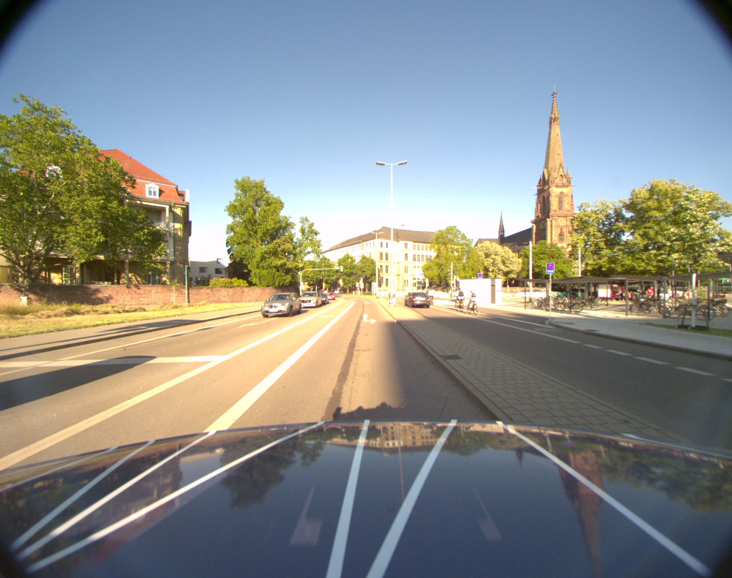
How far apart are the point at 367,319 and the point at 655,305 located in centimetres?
1753

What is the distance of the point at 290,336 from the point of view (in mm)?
9830

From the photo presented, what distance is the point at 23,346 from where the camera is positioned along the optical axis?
8.30 metres

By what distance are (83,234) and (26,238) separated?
4.63m

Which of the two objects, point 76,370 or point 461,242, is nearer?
point 76,370

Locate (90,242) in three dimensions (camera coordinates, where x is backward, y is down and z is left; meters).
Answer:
(-23.19, -4.43, 25.01)

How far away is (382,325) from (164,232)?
133ft

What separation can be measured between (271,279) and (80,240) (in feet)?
69.7

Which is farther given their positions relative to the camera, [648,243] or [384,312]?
[648,243]

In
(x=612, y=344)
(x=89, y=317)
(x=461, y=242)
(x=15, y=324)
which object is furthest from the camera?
(x=461, y=242)

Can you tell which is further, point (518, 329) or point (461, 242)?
point (461, 242)

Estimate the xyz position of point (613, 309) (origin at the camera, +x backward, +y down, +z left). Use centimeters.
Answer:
(-2062, 140, -1976)

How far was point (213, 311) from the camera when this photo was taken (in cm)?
2085

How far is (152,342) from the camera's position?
962 cm

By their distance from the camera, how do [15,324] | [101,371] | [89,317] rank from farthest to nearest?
[89,317], [15,324], [101,371]

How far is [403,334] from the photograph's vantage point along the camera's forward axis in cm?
930

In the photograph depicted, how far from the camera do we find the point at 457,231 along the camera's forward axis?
77077mm

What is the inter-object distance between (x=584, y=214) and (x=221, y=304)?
6618cm

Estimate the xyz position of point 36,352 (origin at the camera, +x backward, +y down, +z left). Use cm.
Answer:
(-775, 181, 999)

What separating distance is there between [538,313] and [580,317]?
2.18 m

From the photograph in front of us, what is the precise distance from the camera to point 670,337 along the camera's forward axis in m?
8.88

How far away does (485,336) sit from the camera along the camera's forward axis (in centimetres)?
894

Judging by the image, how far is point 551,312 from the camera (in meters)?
18.8
